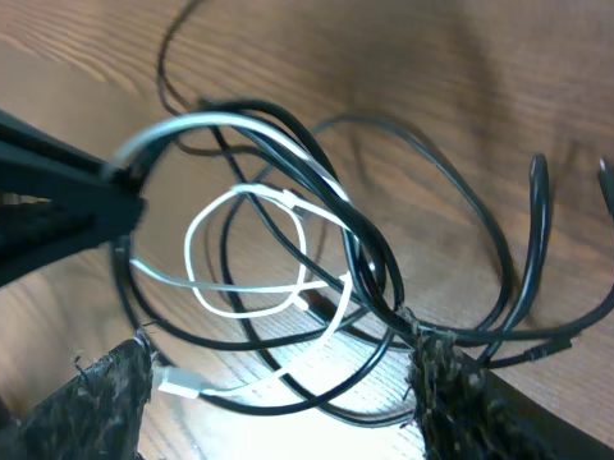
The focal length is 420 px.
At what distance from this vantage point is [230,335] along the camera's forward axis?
33.0cm

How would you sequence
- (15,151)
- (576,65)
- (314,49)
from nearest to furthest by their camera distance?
(15,151) < (576,65) < (314,49)

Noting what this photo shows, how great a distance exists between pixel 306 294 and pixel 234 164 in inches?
5.03

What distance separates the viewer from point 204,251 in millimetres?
352

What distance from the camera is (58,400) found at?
2.61 inches

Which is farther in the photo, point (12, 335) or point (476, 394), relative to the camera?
point (12, 335)

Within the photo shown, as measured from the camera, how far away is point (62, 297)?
416 millimetres

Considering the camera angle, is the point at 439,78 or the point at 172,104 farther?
the point at 172,104

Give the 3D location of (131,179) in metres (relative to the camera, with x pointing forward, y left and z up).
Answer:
(0.146, 0.064, 0.018)

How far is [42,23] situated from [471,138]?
21.54 inches

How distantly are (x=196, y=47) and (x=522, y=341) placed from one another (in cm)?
36.1

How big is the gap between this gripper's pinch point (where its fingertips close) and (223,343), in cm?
25.0

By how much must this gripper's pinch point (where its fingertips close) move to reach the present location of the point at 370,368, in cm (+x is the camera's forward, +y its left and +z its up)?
(18.3, -5.0, -5.7)

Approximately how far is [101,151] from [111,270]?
13.0cm

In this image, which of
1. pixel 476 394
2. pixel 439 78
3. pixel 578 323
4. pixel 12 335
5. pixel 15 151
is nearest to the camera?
pixel 476 394

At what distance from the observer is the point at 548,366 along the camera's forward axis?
9.67 inches

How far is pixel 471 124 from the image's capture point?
0.281 m

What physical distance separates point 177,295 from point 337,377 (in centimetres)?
15.6

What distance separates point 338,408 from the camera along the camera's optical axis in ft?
0.944

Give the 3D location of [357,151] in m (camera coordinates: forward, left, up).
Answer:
(0.310, -0.036, 0.058)

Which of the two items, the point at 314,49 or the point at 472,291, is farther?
the point at 314,49

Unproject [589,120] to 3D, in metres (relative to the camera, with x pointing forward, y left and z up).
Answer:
(0.256, -0.163, 0.064)

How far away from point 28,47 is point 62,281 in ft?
1.081

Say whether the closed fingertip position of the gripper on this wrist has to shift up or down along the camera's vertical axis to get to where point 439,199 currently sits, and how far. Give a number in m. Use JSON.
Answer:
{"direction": "up", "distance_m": 0.054}

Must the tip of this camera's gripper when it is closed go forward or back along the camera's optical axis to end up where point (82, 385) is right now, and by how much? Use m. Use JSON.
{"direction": "back", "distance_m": 0.022}

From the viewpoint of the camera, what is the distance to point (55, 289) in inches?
16.64

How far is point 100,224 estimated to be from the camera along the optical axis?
134mm
